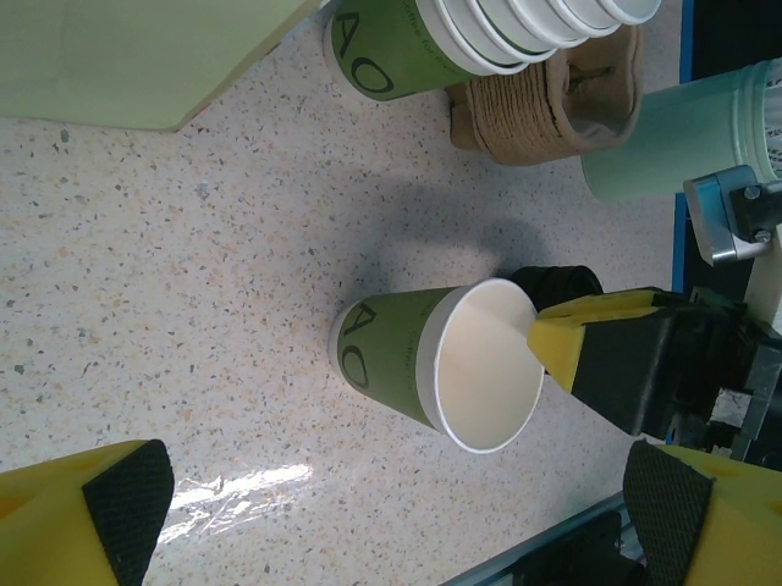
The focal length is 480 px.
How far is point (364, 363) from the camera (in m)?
0.267
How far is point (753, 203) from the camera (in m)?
0.199
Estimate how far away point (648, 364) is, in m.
0.212
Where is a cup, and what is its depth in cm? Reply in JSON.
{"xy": [473, 347], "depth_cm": 28.6}
